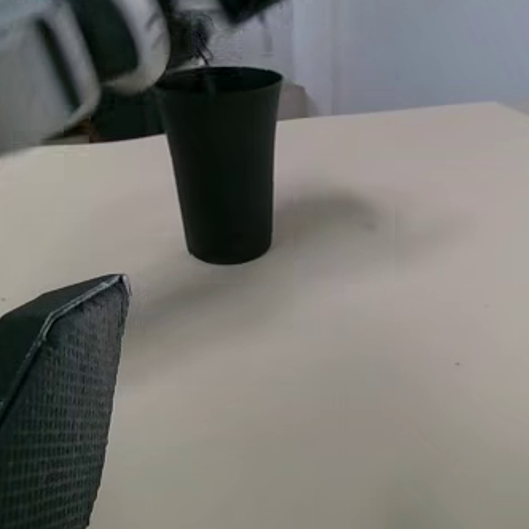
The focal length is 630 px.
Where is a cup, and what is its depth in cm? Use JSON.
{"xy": [220, 164], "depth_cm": 35.1}
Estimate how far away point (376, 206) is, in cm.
46.7
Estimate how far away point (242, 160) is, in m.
0.354
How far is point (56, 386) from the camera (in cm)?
7.1
